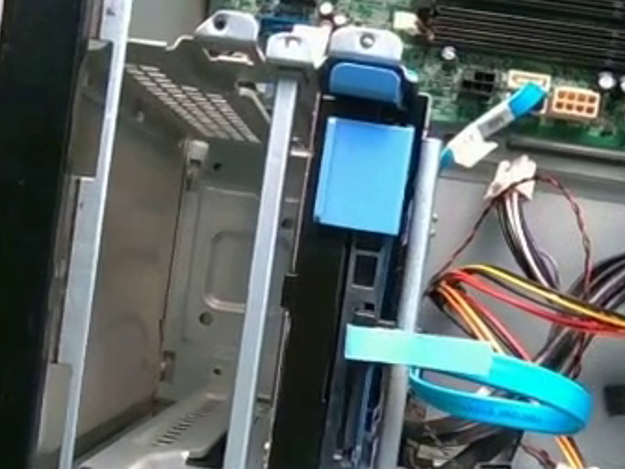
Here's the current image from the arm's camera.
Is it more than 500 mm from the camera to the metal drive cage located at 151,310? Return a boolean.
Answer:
False
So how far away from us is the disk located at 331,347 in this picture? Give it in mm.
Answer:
~182 mm
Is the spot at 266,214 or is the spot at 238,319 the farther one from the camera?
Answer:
The spot at 238,319
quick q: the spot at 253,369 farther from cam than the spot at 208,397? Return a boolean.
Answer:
False
